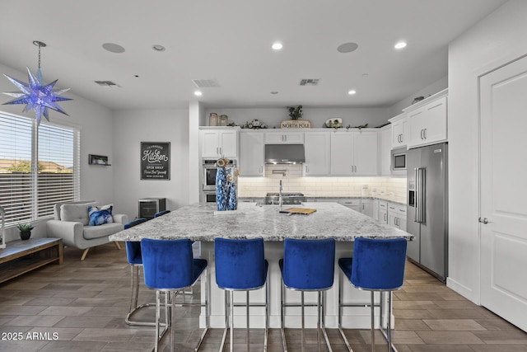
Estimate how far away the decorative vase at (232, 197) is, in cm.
318.0
